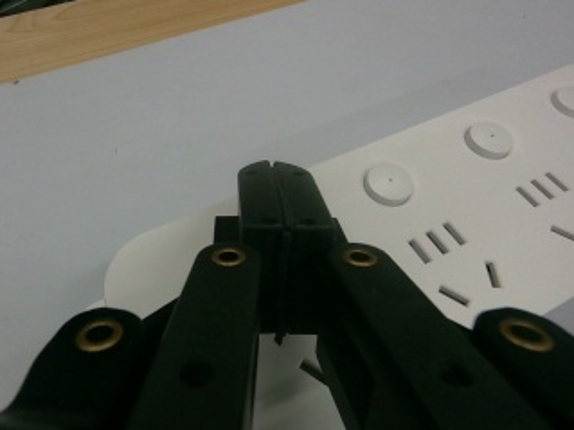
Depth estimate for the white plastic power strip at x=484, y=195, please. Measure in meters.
0.121 m or so.
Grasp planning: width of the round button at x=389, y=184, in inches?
Roughly 0.6 in.
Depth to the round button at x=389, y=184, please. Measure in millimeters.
The camera is 122 mm from the round button at x=389, y=184.
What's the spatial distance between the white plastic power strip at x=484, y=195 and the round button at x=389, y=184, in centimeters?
It's about 3.0 cm.
